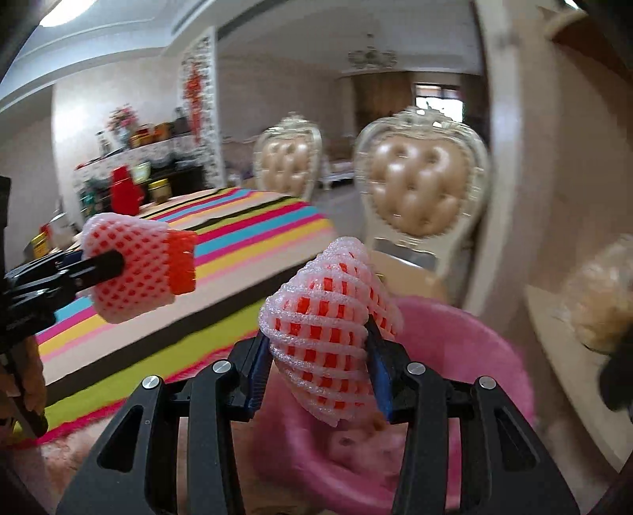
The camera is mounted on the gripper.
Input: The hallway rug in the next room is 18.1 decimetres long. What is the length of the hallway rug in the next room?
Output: The hallway rug is 18.1 decimetres long.
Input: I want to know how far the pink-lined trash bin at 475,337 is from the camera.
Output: Its depth is about 23.1cm.
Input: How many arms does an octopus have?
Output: An octopus has eight arms.
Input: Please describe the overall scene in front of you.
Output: A black gripper holds a red item wrapped in white foam netting above a pink bin in a home dining area. A table with a colourful striped cloth stands to the left, with another gripper holding a similar netted item over it. Ornate cream chairs with tufted backs are behind, and a counter with assorted items stands further back.
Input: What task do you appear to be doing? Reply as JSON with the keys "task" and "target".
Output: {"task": "putting foam netting into a bin", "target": "pink bin"}
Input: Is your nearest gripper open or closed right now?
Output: Closed around the netted item
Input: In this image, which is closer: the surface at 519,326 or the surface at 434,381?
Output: That's the surface at 434,381.
